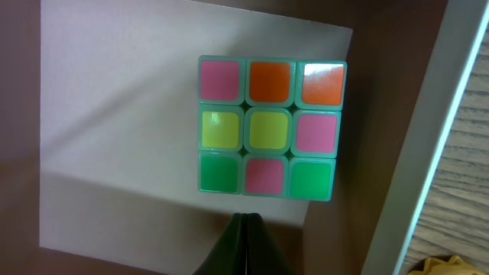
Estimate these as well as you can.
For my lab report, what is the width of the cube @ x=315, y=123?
Roughly 0.017 m.

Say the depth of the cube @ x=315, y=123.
It's 0.093 m away.

